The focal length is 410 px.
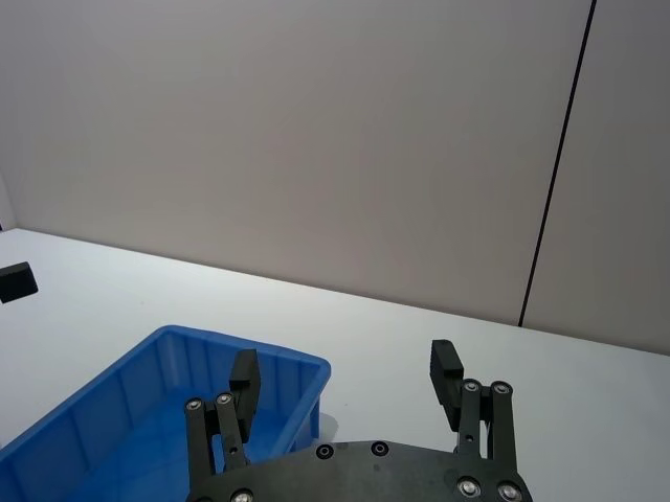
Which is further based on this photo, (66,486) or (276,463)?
(66,486)

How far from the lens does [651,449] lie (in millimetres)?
367

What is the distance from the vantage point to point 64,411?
305mm

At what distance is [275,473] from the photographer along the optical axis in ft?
0.322

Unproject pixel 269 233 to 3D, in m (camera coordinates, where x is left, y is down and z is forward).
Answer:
(0.098, -0.028, 0.645)

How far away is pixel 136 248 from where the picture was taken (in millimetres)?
769

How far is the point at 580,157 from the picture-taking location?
451 mm

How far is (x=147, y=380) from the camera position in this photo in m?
0.385

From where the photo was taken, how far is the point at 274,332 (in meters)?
0.528

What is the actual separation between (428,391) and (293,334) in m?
0.181

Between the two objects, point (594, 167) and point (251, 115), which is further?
point (251, 115)

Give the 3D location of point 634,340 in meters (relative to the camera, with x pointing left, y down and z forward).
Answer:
(-0.368, 0.108, 0.497)

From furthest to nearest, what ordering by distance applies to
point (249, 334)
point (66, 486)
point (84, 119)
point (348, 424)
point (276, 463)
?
point (84, 119) → point (249, 334) → point (348, 424) → point (66, 486) → point (276, 463)

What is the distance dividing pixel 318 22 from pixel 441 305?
1.333 feet

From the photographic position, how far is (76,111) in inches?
27.48

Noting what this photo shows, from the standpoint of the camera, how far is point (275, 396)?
0.389 m

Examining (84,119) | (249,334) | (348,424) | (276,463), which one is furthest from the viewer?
(84,119)

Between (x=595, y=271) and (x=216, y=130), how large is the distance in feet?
1.780

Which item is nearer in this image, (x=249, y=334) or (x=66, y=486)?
(x=66, y=486)

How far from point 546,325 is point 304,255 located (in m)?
0.351

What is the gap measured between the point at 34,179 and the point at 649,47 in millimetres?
984

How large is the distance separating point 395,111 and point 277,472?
1.573 feet

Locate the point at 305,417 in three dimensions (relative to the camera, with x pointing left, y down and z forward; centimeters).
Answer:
(2.0, 12.5, 30.8)
